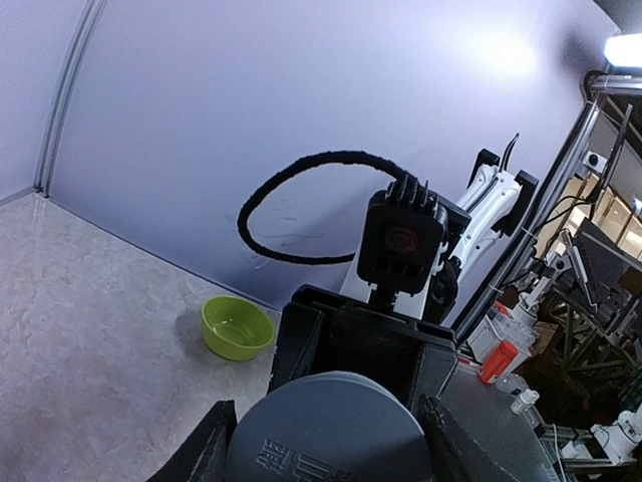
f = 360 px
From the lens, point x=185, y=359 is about 44.3 centimetres away.
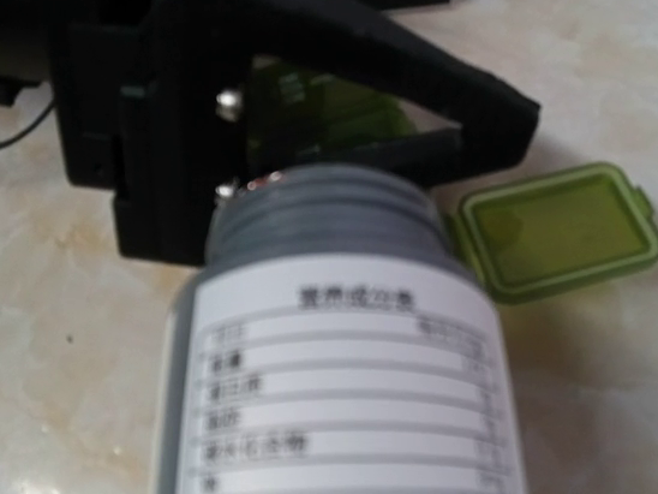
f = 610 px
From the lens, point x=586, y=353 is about 13.0 centimetres away.
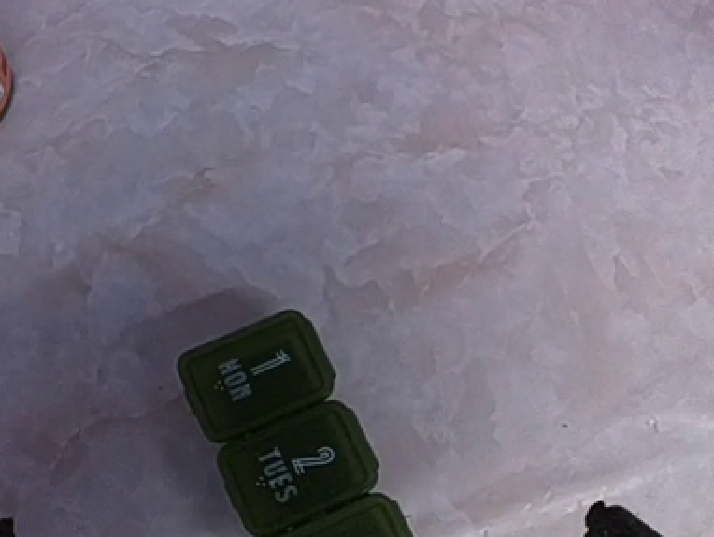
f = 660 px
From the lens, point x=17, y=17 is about 24.3 centimetres away.
